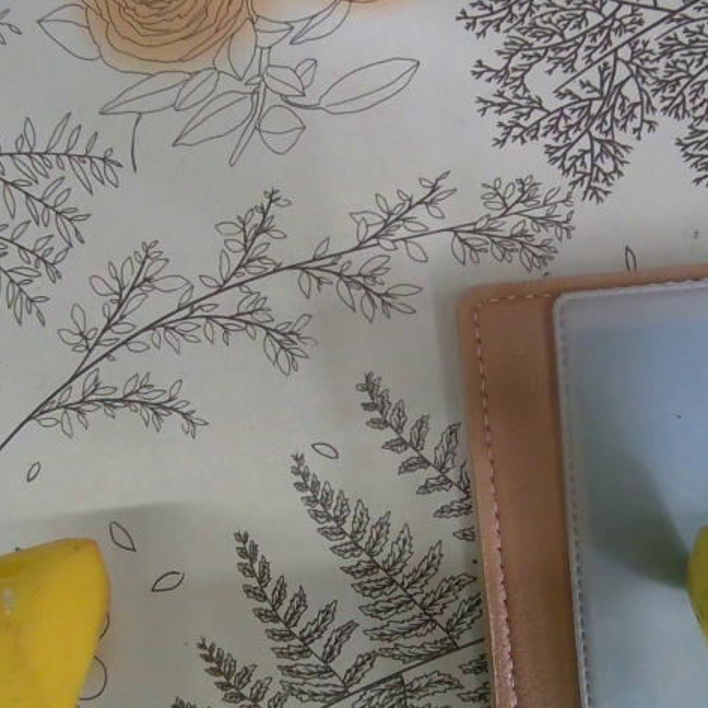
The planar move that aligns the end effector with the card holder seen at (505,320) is 2cm right and 3cm up.
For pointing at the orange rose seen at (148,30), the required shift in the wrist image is up.
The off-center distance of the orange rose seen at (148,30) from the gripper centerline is 5cm left.
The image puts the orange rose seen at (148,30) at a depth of 12cm.
